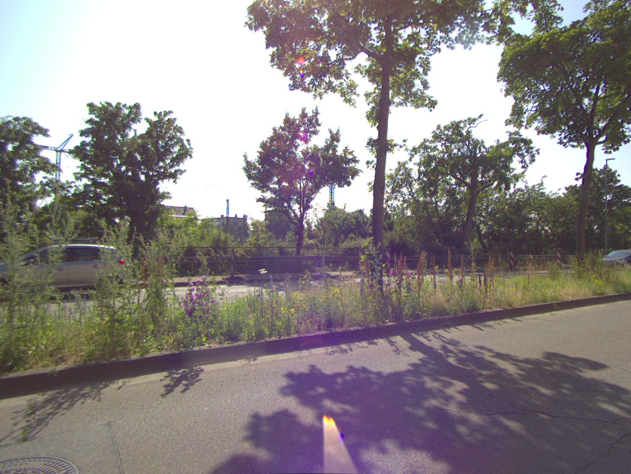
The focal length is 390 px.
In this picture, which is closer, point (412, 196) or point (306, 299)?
point (306, 299)

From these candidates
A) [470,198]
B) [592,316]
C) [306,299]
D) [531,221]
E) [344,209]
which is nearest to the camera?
[306,299]

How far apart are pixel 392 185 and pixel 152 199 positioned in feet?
53.4

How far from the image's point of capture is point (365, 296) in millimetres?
7074

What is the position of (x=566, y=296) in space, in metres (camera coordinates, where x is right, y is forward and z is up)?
(6.06, 9.34, -1.39)

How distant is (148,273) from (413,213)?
24746 mm

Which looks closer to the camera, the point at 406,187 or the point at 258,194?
the point at 258,194

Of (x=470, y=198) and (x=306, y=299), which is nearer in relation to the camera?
(x=306, y=299)

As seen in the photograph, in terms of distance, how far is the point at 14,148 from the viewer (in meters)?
17.0

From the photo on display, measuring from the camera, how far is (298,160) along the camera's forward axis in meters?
20.3

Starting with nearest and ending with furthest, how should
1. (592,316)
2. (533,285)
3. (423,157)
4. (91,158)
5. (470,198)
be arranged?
(592,316)
(533,285)
(91,158)
(423,157)
(470,198)

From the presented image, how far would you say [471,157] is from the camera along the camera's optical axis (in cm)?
2717

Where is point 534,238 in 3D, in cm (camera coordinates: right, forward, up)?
(2136, 3782, -13)

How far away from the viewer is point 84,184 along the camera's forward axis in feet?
60.7

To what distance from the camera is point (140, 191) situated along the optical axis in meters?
18.2

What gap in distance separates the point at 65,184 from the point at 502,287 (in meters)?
19.7

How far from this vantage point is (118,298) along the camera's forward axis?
4514 millimetres

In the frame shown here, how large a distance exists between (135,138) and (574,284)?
17741 millimetres

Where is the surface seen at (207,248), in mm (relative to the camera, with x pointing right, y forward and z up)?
(-5039, 18098, -529)

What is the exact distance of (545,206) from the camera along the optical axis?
37.9 m

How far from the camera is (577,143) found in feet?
43.1

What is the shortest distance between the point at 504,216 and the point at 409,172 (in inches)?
499

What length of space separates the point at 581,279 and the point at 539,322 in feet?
16.9
